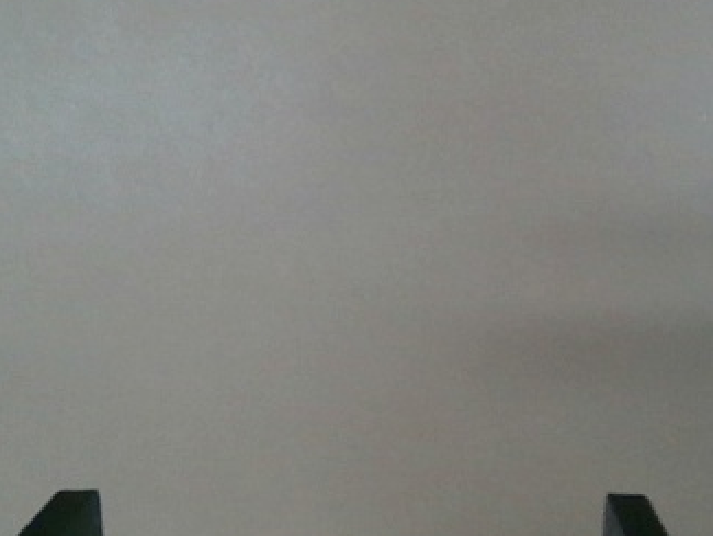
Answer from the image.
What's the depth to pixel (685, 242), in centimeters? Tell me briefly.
The depth is 58.2 cm.
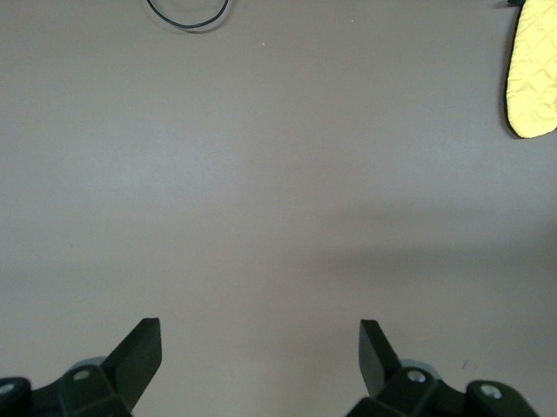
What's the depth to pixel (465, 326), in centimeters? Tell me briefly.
The depth is 61.1 cm.
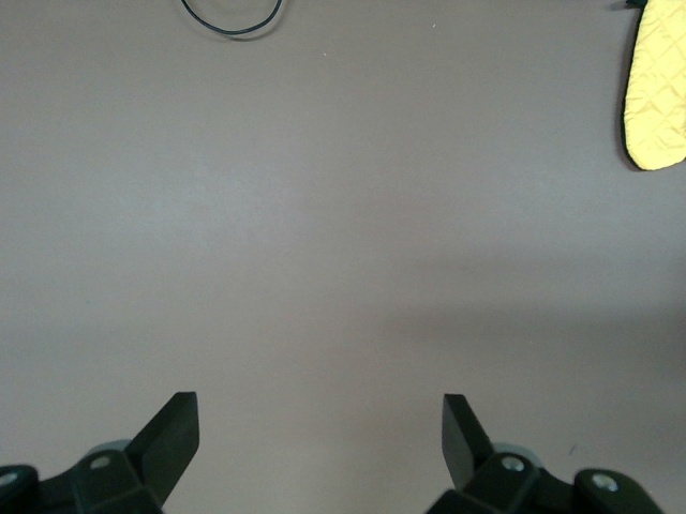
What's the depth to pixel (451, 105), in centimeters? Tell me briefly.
The depth is 57.6 cm.
